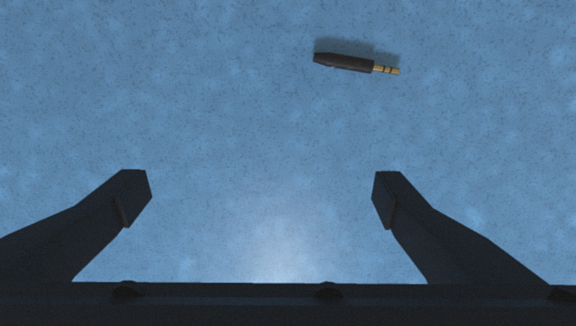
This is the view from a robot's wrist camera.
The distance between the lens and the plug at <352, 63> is 133 mm.
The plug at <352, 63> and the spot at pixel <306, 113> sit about 35 mm from each other.
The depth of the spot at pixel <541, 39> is 133 mm.
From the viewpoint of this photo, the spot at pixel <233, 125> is 155 mm away.
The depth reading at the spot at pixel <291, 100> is 148 mm.
